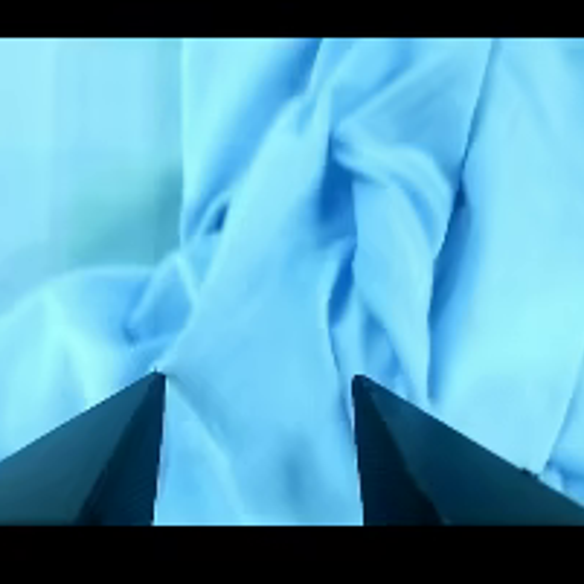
Question: Range to point (169, 190)? [cm]
Answer: 23.8cm.

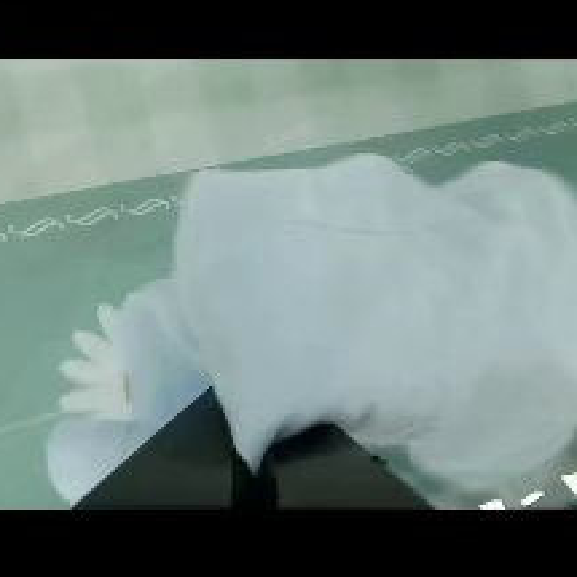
Question: Range to point (444, 79)? [cm]
Answer: 51.2cm.

